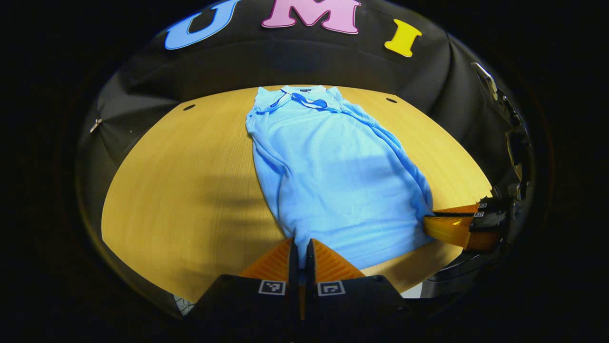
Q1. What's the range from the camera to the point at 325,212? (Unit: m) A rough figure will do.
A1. About 0.17 m.

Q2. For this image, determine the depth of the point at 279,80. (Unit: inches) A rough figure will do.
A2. It's 20 in away.

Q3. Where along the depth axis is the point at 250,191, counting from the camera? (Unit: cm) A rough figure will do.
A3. Roughly 19 cm.

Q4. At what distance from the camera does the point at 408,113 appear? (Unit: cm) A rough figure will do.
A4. Maybe 42 cm.

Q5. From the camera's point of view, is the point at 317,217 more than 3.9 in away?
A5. Yes

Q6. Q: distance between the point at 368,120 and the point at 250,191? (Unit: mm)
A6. Roughly 302 mm.

